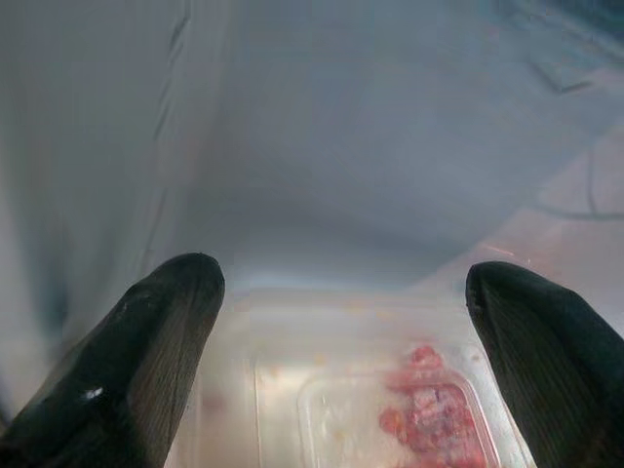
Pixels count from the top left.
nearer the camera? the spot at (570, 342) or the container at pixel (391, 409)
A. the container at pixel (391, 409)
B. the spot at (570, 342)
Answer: B
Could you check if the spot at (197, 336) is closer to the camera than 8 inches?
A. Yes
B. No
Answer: A
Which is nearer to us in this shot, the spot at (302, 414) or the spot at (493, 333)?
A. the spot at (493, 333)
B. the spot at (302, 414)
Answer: A
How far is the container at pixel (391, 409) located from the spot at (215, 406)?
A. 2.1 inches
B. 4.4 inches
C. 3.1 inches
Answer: B
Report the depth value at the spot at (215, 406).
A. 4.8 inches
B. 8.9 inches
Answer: B
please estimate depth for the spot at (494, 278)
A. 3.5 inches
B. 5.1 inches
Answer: A
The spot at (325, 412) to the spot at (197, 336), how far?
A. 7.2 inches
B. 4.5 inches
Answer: A
